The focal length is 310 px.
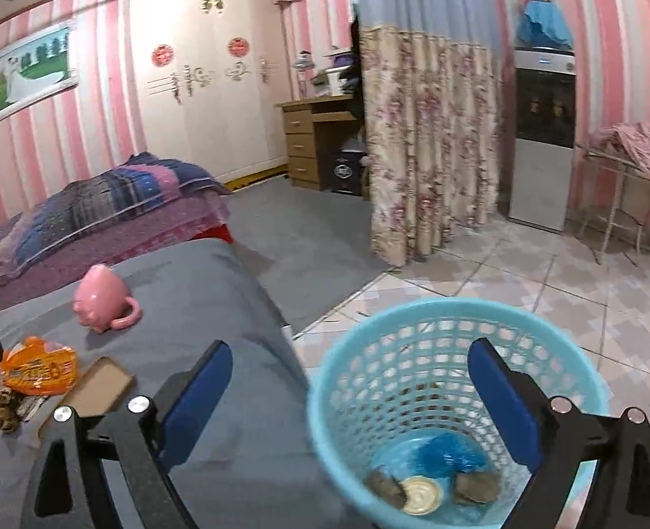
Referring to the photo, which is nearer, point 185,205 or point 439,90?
point 439,90

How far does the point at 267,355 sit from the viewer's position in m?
0.31

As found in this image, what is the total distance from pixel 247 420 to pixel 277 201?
2.24 m

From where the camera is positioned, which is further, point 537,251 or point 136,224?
point 537,251

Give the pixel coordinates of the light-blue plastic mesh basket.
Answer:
(327, 404)

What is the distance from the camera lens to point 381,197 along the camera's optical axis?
1106 mm

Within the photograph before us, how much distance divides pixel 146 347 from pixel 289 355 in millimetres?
177

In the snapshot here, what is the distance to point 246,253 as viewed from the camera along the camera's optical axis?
1635mm

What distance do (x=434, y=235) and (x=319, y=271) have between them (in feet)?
1.76

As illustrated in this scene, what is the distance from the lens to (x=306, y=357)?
94.4cm

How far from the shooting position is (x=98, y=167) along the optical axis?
2348 mm

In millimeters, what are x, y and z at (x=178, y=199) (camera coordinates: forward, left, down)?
(1206, 637, -275)

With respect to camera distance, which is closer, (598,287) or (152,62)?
(598,287)

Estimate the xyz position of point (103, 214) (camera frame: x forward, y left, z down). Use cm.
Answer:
(101.8, 92.1, -19.5)

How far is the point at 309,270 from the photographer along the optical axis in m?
1.40

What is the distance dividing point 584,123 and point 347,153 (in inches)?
66.56

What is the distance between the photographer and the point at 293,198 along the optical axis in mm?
2365

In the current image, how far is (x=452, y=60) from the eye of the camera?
0.99m
